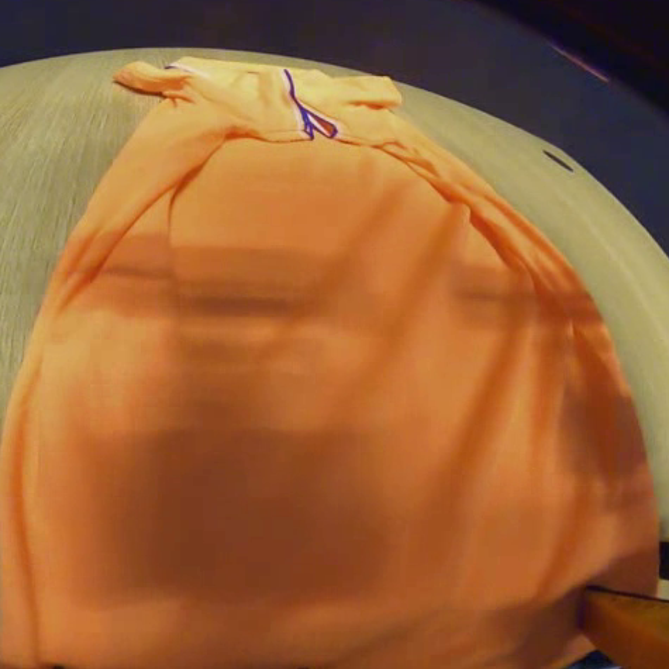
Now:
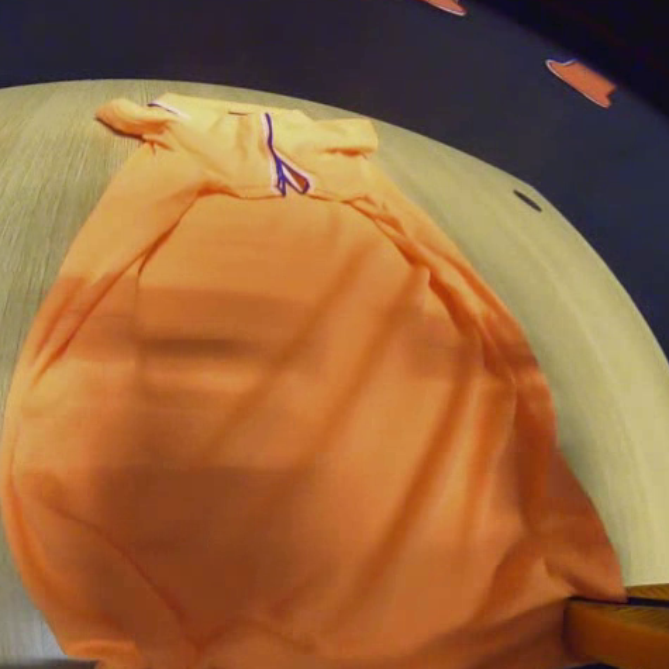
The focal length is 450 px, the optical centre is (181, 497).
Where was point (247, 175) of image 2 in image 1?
[272, 120]
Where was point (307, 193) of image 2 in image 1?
[336, 138]
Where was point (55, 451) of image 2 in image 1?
[85, 374]
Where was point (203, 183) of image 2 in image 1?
[229, 128]
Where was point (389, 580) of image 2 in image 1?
[450, 515]
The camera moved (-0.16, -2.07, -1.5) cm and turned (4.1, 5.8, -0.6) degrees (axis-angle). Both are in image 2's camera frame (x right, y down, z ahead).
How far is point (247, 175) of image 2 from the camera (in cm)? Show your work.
Match in image 1: (272, 120)
Lens distortion: too large to triangulate
Depth ≈ 24.7 cm
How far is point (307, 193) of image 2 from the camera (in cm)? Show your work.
Match in image 1: (336, 138)
Lens distortion: too large to triangulate
Depth ≈ 25.0 cm
